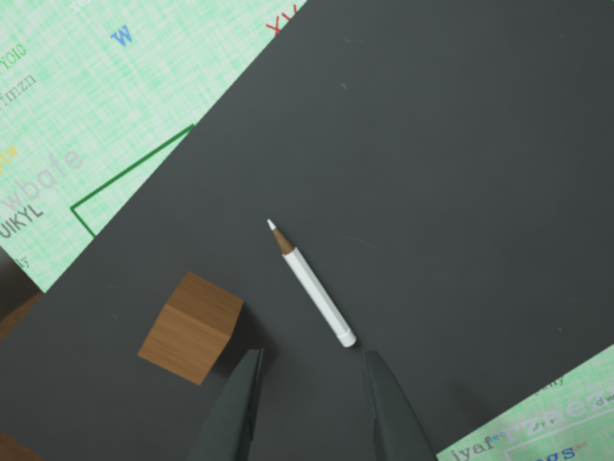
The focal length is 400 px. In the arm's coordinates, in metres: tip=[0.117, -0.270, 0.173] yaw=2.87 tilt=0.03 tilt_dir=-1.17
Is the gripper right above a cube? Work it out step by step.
Cube: at (192, 328)
Spot straight below the gripper: (315, 257)
Offset right in the image ≈ -0.070 m
Offset up in the image ≈ -0.028 m
Image right, in the arm's axes = (cos(yaw), sin(yaw)) = (cos(2.87), sin(2.87)) = (-0.963, 0.268)
Image up, in the arm's axes = (-sin(yaw), cos(yaw)) = (-0.268, -0.963)
Move = offset right × image right + offset up × image up = -0.070 × (-0.963, 0.268) + (-0.028) × (-0.268, -0.963) = (0.075, 0.008) m
Target = tip + move = (0.117, -0.270) + (0.075, 0.008) = (0.192, -0.262) m
Distance to move = √(0.075² + 0.008²) = 0.075 m
Lined up (within 0.02 m)? 0.075 ≥ 0.02, so no
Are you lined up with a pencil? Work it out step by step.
Pencil: at (314, 288)
Spot straight below the gripper: (315, 257)
Offset right in the image ≈ 0.000 m
Offset up in the image ≈ -0.018 m
Image right, in the arm's axes = (cos(yaw), sin(yaw)) = (cos(2.87), sin(2.87)) = (-0.963, 0.268)
Image up, in the arm's axes = (-sin(yaw), cos(yaw)) = (-0.268, -0.963)
Move = offset right × image right + offset up × image up = 0.000 × (-0.963, 0.268) + (-0.018) × (-0.268, -0.963) = (0.005, 0.017) m
Target = tip + move = (0.117, -0.270) + (0.005, 0.017) = (0.122, -0.253) m
Distance to move = √(0.005² + 0.017²) = 0.018 m
Lined up (within 0.02 m)? 0.018 < 0.02, so yes
